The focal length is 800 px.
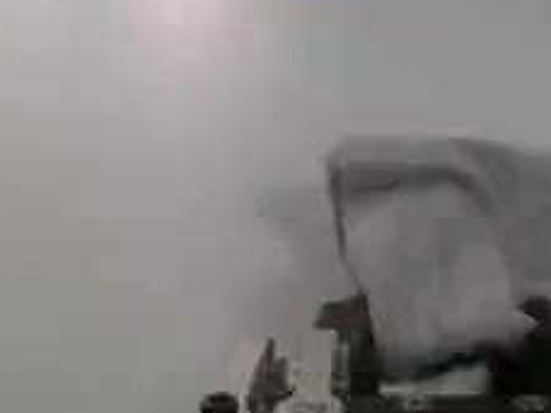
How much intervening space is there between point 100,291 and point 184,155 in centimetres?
6.5

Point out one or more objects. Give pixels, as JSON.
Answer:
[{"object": "shirt", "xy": [433, 245]}]

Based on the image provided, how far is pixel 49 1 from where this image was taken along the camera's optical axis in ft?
1.180

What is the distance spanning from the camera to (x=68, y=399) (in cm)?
19.5

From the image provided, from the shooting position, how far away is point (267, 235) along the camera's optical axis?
0.242 m

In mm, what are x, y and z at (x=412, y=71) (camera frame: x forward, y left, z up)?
(327, -57, 57)

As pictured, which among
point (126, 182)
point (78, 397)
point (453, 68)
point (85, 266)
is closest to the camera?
point (78, 397)

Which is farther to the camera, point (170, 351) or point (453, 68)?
point (453, 68)

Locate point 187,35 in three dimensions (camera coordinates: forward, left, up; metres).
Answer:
(0.342, 0.036, 0.073)

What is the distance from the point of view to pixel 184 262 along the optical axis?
0.761 feet

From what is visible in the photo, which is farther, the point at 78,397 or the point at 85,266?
the point at 85,266

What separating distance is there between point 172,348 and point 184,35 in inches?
6.79

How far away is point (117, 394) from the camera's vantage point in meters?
0.197

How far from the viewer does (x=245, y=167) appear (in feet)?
0.880

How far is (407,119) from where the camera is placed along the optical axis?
0.974ft

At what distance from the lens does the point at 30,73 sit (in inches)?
12.20

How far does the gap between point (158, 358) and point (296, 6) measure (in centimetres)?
21.4

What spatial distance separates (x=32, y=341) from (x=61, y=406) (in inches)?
0.85
